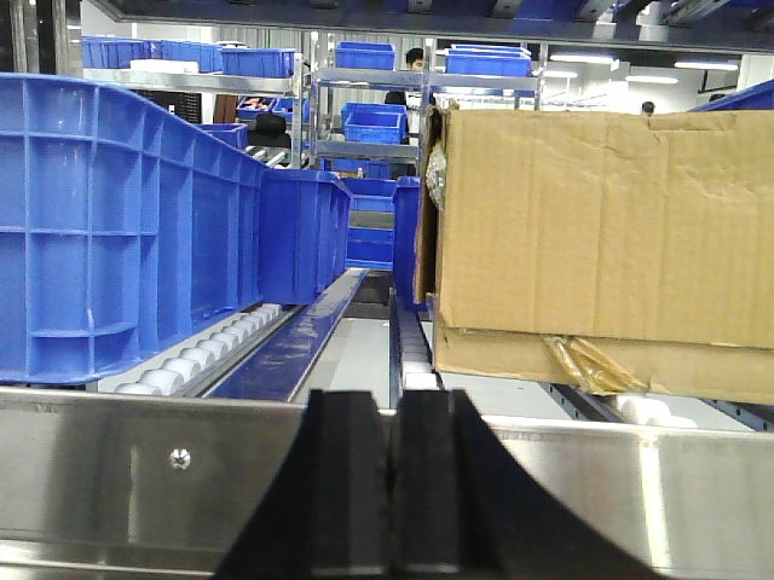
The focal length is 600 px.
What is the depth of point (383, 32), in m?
1.066
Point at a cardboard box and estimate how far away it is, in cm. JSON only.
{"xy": [593, 242], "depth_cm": 41.1}
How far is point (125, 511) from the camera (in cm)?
25.3
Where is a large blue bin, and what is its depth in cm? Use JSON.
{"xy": [109, 230], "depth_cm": 33.3}
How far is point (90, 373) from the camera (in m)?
0.322
